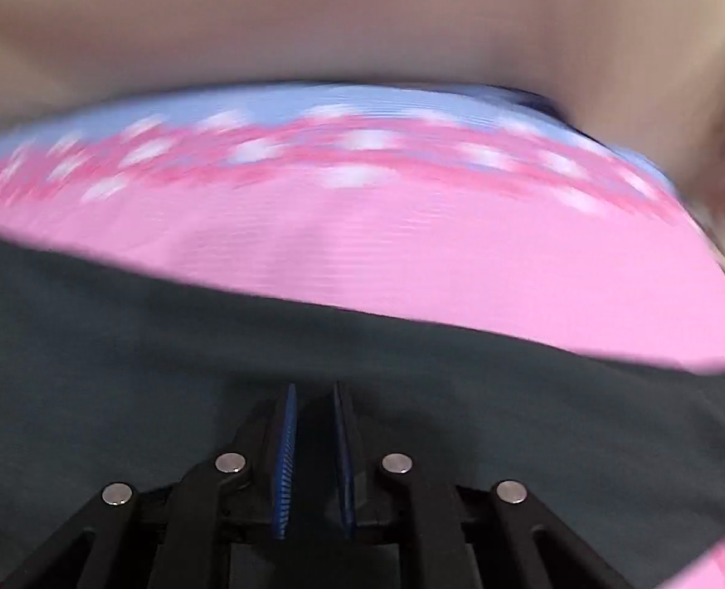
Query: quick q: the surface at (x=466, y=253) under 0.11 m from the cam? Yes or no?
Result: no
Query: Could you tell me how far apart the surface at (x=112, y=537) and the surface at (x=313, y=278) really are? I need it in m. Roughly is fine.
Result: about 0.15 m
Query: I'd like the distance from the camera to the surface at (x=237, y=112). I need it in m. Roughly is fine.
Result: about 0.32 m
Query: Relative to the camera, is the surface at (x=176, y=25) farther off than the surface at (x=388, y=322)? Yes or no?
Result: yes
